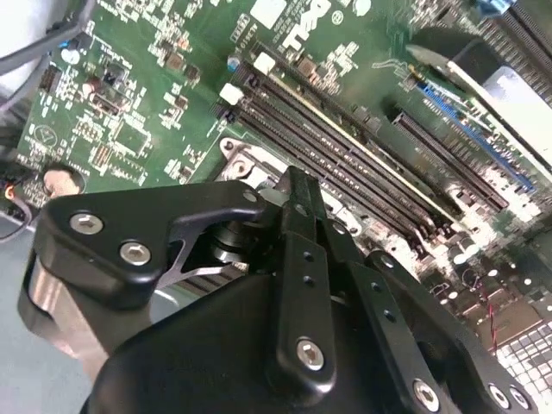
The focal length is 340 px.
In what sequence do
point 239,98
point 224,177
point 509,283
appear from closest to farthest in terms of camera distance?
point 239,98, point 224,177, point 509,283

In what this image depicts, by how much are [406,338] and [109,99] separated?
0.166 metres

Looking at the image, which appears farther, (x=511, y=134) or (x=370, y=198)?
(x=370, y=198)

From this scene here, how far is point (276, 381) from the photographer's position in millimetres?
60

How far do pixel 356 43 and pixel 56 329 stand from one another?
16.3 cm

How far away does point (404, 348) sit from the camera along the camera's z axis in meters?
0.074

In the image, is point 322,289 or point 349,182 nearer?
point 322,289

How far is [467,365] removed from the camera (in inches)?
3.27

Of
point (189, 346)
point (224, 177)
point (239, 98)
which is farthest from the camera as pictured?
point (224, 177)

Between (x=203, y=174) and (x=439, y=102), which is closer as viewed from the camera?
(x=439, y=102)

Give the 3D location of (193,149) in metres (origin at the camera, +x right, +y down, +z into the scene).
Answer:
(-0.046, -0.032, 0.194)

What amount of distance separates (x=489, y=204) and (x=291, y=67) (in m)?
0.137

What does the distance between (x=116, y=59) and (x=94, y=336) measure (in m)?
0.152

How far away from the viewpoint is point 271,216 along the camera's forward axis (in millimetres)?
118

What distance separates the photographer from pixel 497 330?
227mm

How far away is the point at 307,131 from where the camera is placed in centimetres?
18.6

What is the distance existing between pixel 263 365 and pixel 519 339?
0.734ft

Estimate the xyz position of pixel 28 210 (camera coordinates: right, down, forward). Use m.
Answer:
(-0.148, 0.003, 0.204)

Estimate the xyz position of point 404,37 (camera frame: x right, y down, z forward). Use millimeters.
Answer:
(61, -80, 160)

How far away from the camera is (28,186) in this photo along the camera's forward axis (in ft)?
0.692

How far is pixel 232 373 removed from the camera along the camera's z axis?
6.0 cm

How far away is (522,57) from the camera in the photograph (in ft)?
0.535
